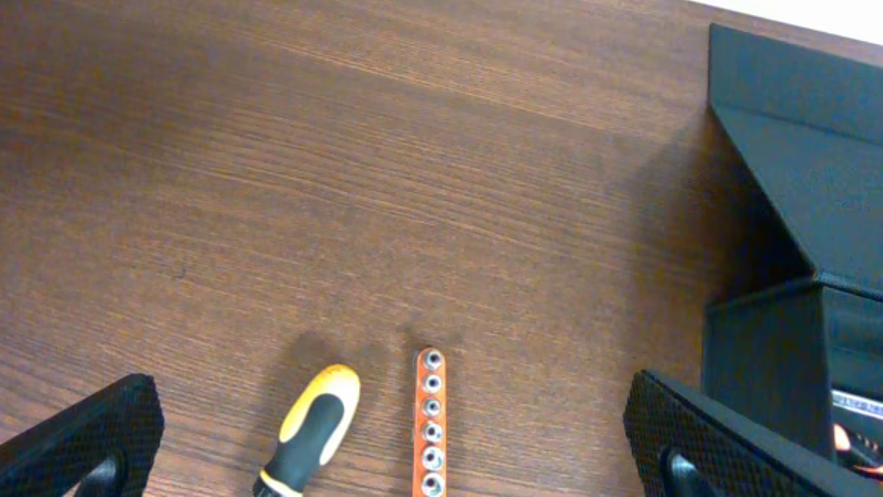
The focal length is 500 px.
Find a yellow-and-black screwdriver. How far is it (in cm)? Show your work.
Pixel: (315, 423)
Edges: (283, 421), (335, 450)
Span in pixels = sqrt((335 - 283)**2 + (450 - 421)**2) = 60 px
Actual span ~ 3.0 cm
Distance from the camera = focal length * actual span / span in pixels = 500 * 3.0 / 60 = 25.0 cm
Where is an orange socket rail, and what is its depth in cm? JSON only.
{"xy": [431, 362], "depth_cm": 27.3}
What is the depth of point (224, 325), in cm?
28.8
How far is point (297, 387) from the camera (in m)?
0.278
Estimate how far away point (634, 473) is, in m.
0.278
